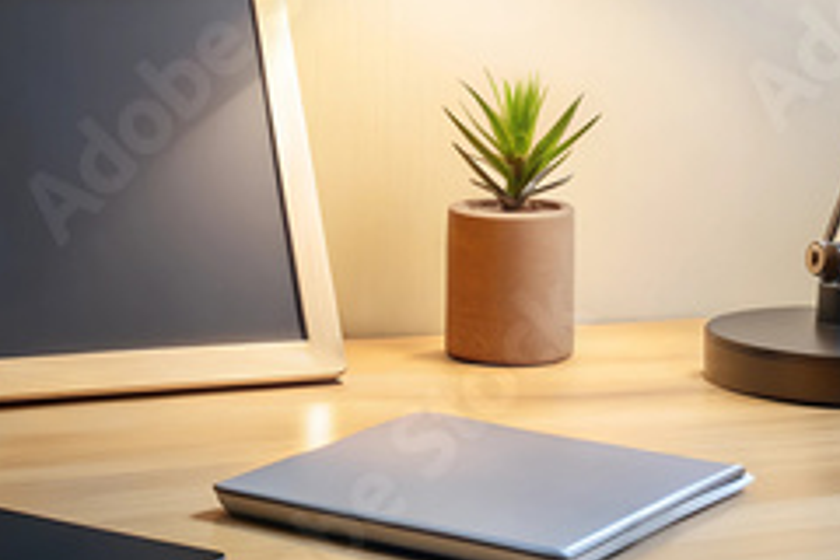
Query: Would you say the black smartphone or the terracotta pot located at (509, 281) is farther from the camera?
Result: The terracotta pot is farther.
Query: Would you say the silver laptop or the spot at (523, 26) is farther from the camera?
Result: The spot at (523, 26) is farther.
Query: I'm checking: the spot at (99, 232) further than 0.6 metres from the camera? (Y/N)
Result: Y
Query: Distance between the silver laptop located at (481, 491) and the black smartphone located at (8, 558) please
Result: That's roughly 0.2 metres.
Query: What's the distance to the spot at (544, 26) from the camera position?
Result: Estimated at 1.6 metres.
